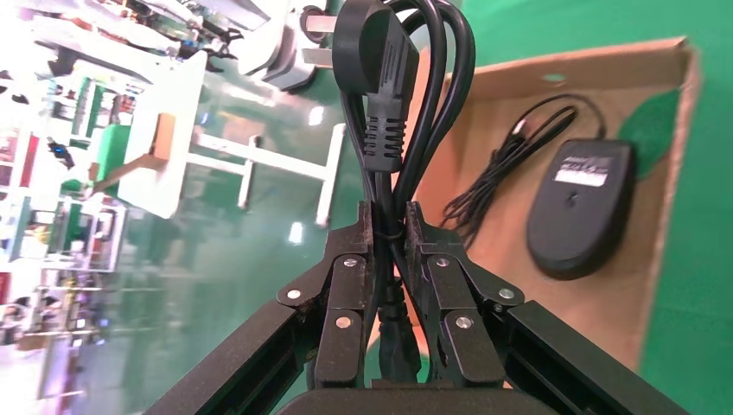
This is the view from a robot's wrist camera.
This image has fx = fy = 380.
The object referred to as the mouse at [577, 207] is roughly 10 centimetres long.
The camera sees the mouse at [577, 207] at a depth of 26 centimetres.
